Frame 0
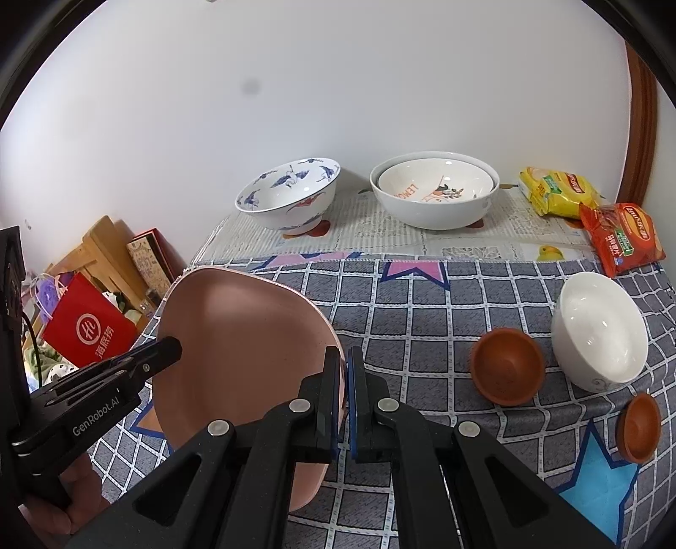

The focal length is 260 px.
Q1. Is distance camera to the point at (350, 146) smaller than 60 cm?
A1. yes

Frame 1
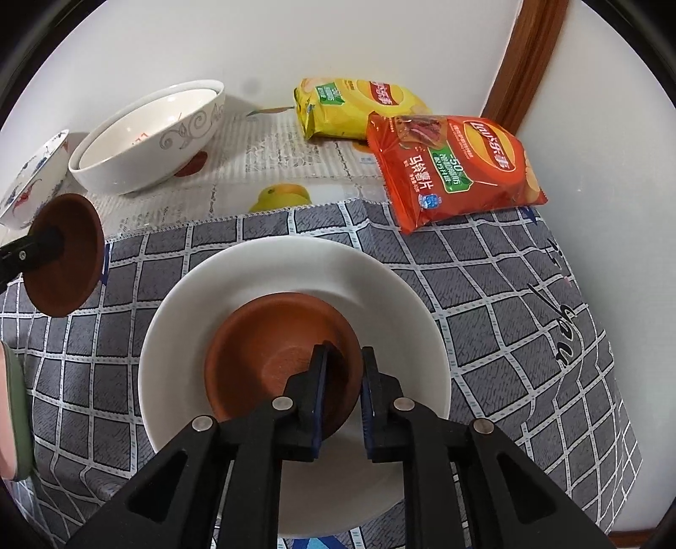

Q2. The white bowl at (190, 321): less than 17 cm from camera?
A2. yes

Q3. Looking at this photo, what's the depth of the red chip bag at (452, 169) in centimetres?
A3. ~17.8 cm

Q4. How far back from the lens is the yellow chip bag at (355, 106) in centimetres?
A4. ~22.6 cm

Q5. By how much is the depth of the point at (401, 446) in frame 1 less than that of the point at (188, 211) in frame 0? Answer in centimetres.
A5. 50.5 cm

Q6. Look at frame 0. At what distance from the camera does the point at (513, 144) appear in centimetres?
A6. ~35.6 cm

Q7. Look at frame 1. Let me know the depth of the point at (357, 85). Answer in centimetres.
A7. ~24.1 cm

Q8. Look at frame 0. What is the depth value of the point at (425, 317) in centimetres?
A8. ~26.2 cm

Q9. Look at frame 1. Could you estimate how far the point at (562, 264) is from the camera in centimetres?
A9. ~21.8 cm

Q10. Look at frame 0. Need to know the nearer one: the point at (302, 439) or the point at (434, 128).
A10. the point at (302, 439)

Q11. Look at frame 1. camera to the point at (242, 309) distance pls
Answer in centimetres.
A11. ~11.6 cm

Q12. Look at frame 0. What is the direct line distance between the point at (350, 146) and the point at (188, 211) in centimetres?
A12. ~44.3 cm

